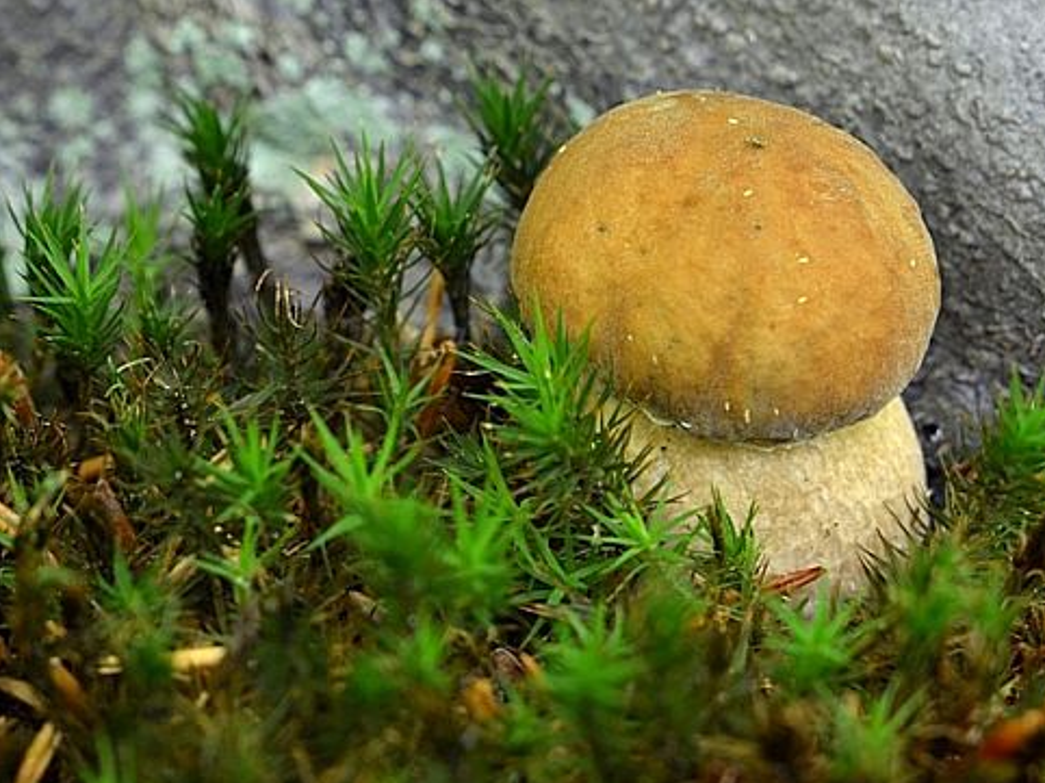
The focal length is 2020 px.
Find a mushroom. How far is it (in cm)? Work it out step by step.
Location: (746, 313)
Endpoints: (616, 109), (889, 538)
Size in the image = √((889 - 616)² + (538 - 109)²) = 508 px
Actual size ≈ 6.9 cm
Depth = focal length · actual size / size in the image = 2020 · 6.9 / 508 = 27.4 cm
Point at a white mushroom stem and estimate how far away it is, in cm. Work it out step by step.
Location: (803, 489)
Endpoints: (631, 447), (920, 504)
Size in the image = √((920 - 631)² + (504 - 447)²) = 295 px
Actual size ≈ 4.2 cm
Depth = focal length · actual size / size in the image = 2020 · 4.2 / 295 = 28.8 cm
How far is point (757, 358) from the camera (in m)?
0.266
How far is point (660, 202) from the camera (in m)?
0.272
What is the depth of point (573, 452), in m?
0.268
